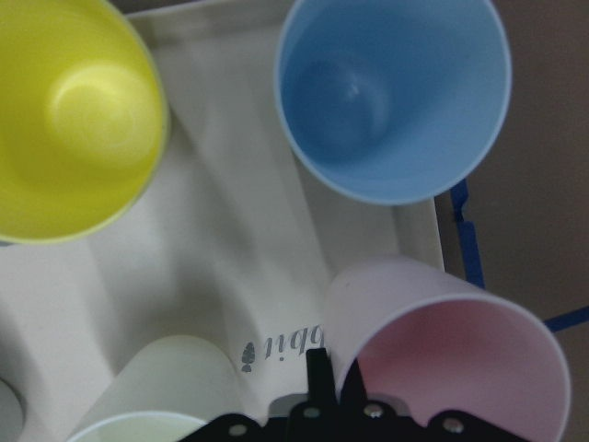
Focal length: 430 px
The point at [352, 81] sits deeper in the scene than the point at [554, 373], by 51 mm.
